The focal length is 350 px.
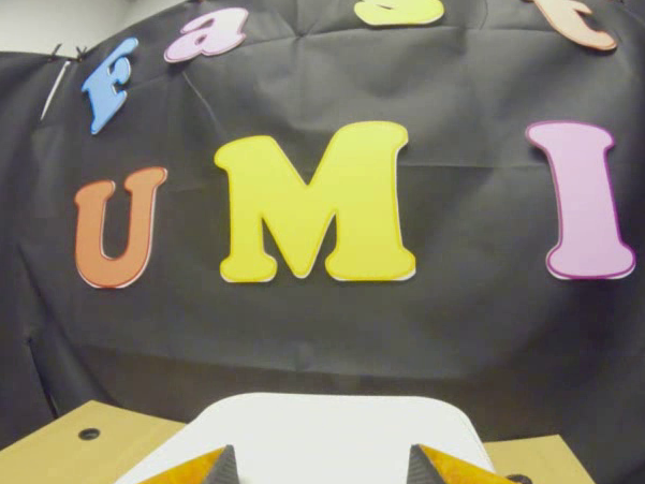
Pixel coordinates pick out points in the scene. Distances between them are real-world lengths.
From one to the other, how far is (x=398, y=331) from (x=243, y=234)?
326mm

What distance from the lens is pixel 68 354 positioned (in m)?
0.731

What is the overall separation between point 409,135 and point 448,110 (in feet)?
0.304

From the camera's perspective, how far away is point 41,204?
0.748 meters

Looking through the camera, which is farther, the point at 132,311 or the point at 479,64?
the point at 132,311

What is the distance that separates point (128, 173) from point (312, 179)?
45.0 centimetres

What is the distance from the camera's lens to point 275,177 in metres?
0.582

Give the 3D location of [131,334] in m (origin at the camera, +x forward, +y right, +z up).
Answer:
(0.662, -0.433, -0.216)

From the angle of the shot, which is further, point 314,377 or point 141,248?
point 141,248

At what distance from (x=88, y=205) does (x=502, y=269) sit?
2.981 feet

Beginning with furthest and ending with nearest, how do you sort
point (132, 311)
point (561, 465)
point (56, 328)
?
point (56, 328)
point (132, 311)
point (561, 465)

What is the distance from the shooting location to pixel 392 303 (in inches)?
20.93

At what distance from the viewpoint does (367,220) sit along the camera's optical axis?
0.541 meters

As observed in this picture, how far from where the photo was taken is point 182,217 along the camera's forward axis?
0.641m

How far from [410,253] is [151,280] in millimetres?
513

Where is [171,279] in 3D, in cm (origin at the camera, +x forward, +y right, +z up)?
(64.0, -30.4, -7.5)

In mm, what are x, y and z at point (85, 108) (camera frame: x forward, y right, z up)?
(761, -677, 489)

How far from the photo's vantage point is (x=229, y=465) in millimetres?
117

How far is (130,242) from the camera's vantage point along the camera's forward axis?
2.214 feet

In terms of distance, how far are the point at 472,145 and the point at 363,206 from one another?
0.219m

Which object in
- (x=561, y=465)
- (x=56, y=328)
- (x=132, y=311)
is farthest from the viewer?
(x=56, y=328)

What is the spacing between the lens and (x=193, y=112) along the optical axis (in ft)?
2.131
